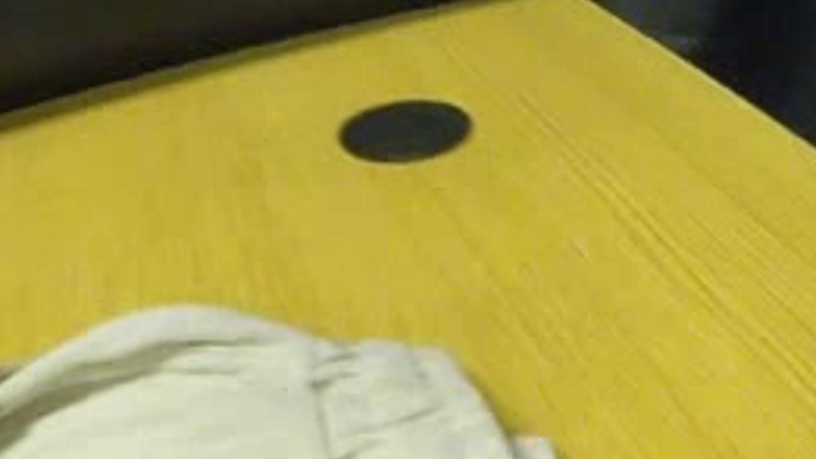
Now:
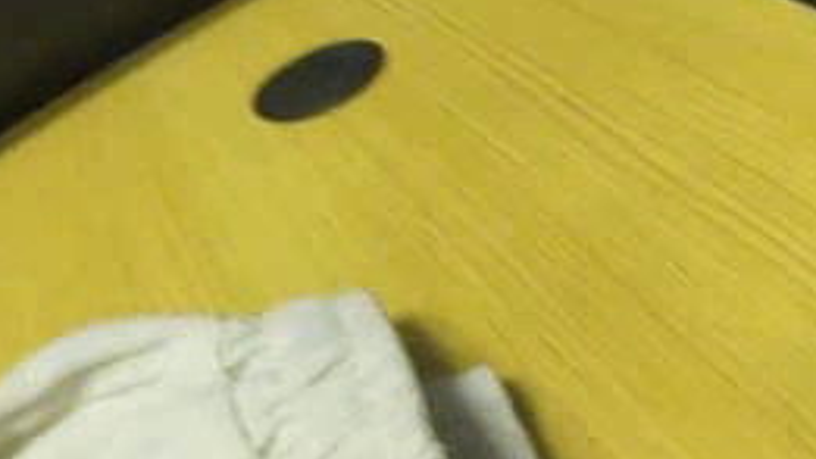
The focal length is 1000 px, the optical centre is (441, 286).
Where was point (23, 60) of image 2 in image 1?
[120, 36]
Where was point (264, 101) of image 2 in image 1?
[349, 136]
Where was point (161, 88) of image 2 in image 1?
[246, 97]
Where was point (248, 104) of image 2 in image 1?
[333, 134]
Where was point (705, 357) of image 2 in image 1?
[720, 457]
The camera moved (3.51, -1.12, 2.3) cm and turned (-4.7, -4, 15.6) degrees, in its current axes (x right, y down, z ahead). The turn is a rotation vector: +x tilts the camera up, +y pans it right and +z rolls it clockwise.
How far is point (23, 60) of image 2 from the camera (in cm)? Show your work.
Match in image 1: (120, 36)
Lens distortion: too large to triangulate
Depth by eye ≈ 42.9 cm
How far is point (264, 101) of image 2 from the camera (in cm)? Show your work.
Match in image 1: (349, 136)
Lens distortion: too large to triangulate
Depth by eye ≈ 37.0 cm
